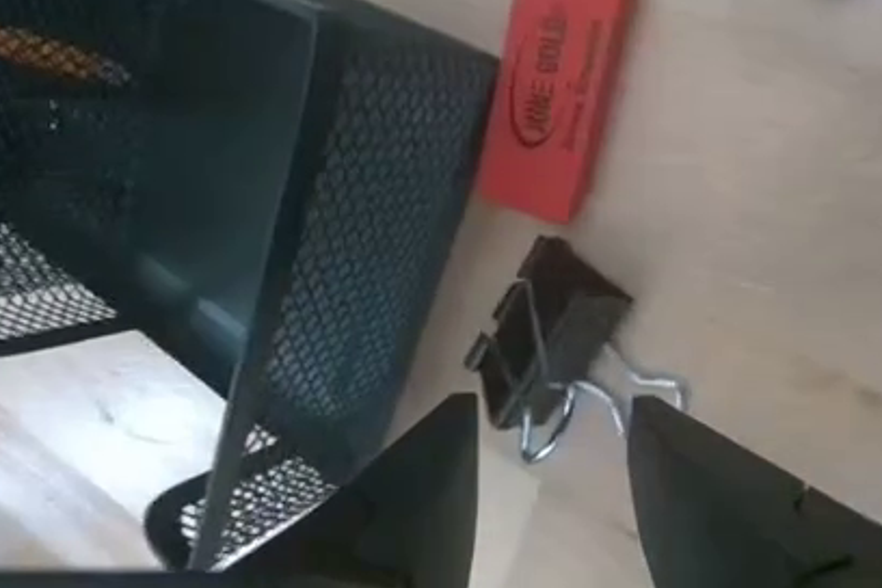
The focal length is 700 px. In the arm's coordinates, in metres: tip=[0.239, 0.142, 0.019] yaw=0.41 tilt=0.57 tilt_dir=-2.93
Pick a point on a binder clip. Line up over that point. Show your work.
Binder clip: pixel (565, 305)
Going straight down, the gripper lands at: (638, 365)
Offset right in the image ≈ -0.010 m
Offset up in the image ≈ 0.013 m
Image right, in the arm's axes = (cos(yaw), sin(yaw)) = (cos(0.41), sin(0.41)) = (0.917, 0.399)
Image up, in the arm's axes = (-sin(yaw), cos(yaw)) = (-0.399, 0.917)
Move = offset right × image right + offset up × image up = -0.010 × (0.917, 0.399) + 0.013 × (-0.399, 0.917) = (-0.014, 0.008) m
Goal = tip + move = (0.239, 0.142) + (-0.014, 0.008) = (0.225, 0.150) m
Length of the move = √((-0.014)² + 0.008²) = 0.016 m
Lined up before the move (within 0.02 m)? 0.016 < 0.02, so yes
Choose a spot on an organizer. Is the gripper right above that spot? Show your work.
Organizer: pixel (199, 137)
Going straight down, the gripper lands at: (638, 365)
Offset right in the image ≈ -0.116 m
Offset up in the image ≈ 0.042 m
Image right, in the arm's axes = (cos(yaw), sin(yaw)) = (cos(0.41), sin(0.41)) = (0.917, 0.399)
Image up, in the arm's axes = (-sin(yaw), cos(yaw)) = (-0.399, 0.917)
Move = offset right × image right + offset up × image up = -0.116 × (0.917, 0.399) + 0.042 × (-0.399, 0.917) = (-0.123, -0.008) m
Goal = tip + move = (0.239, 0.142) + (-0.123, -0.008) = (0.116, 0.134) m
Length of the move = √((-0.123)² + (-0.008)²) = 0.123 m
Lined up (within 0.02 m)? 0.123 ≥ 0.02, so no
